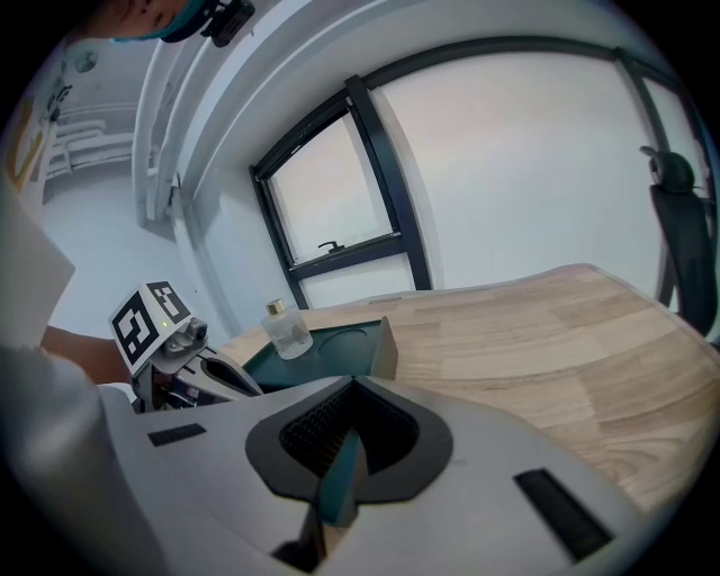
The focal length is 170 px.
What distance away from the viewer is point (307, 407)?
64mm

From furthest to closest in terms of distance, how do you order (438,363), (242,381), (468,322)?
(468,322) > (438,363) > (242,381)

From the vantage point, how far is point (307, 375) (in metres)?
0.211

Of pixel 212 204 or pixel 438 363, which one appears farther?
pixel 212 204

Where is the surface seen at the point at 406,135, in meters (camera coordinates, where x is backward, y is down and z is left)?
(-0.602, -0.702, -0.215)

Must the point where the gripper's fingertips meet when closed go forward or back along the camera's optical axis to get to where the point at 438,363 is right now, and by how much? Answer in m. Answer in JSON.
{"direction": "forward", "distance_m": 0.130}

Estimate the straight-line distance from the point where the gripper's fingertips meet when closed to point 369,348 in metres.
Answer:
0.126

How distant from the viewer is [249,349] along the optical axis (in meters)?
0.516

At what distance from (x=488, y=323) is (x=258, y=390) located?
387mm

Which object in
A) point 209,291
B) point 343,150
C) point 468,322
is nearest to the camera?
point 468,322

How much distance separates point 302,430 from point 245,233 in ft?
3.904

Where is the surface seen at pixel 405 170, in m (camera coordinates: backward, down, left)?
(-0.665, -0.542, -0.209)

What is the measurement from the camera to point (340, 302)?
1.105 m

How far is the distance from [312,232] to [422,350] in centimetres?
95.8

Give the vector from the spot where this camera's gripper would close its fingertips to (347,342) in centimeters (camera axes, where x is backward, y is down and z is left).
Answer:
(-15.5, 3.0, 1.2)

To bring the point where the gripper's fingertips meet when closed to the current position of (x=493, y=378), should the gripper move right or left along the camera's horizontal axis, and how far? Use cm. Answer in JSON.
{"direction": "right", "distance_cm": 18.1}

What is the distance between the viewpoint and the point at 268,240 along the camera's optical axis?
1.048m

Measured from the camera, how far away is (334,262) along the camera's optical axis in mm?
989

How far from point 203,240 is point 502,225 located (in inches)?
82.89

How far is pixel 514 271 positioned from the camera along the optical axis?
622mm

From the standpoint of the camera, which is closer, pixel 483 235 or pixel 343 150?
pixel 483 235

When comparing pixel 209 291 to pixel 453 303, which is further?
pixel 209 291

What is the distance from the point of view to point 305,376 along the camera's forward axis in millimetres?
210

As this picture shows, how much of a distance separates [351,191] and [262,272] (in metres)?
0.736

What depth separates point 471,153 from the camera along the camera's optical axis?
52.4cm

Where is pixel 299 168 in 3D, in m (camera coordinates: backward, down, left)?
(-0.867, -0.734, 0.358)

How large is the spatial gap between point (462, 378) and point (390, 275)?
0.722 m
